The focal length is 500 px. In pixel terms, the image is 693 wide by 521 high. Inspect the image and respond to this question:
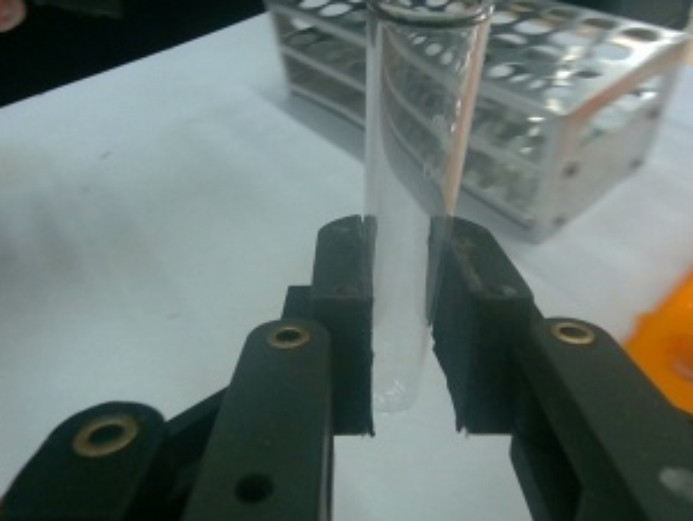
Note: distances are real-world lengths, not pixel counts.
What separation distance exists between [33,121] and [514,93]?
390mm

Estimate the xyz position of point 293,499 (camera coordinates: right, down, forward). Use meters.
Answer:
(-0.005, 0.022, 0.046)

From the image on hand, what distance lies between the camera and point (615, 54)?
0.229m

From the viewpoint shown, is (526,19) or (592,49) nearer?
(592,49)

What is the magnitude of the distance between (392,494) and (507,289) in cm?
12.7

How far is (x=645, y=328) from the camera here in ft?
0.506

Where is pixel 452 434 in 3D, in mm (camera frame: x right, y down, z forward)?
(40, 66, 188)

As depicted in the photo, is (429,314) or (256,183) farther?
(256,183)

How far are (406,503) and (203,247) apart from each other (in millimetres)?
175

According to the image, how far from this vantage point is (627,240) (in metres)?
0.246

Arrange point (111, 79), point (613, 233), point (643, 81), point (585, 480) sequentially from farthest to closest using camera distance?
point (111, 79), point (613, 233), point (643, 81), point (585, 480)

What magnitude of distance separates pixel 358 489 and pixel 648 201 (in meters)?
0.214

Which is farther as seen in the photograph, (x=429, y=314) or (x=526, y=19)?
(x=526, y=19)

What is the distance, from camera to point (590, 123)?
0.758ft

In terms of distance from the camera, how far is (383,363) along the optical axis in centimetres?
9.9

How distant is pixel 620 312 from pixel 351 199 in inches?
6.10

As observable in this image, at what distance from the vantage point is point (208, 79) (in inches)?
17.13

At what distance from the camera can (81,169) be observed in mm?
357

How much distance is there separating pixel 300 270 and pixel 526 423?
7.65 inches

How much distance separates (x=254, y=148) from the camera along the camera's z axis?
1.148 ft

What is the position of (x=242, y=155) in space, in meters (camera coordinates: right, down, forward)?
(-0.071, -0.072, 0.345)

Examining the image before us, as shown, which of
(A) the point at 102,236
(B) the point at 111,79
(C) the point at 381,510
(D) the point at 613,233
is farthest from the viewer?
(B) the point at 111,79

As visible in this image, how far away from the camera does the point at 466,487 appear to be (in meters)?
0.174
